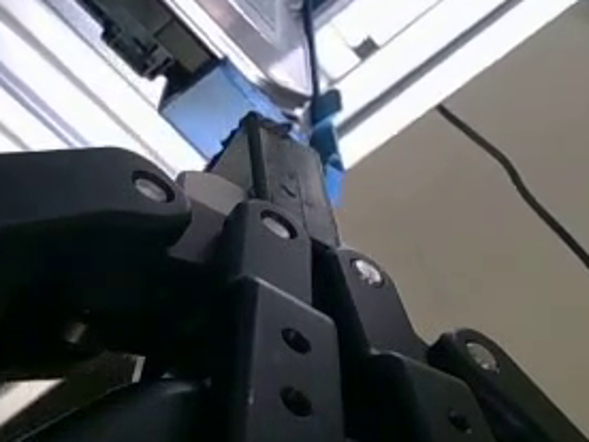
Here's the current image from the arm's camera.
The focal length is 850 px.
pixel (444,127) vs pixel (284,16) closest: Pixel (284,16)
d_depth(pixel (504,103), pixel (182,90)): 109.2 centimeters
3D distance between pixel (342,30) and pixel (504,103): 98.0 centimeters
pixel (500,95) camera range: 126.3 centimeters
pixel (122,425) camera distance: 8.1 centimeters
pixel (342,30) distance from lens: 34.0 centimeters
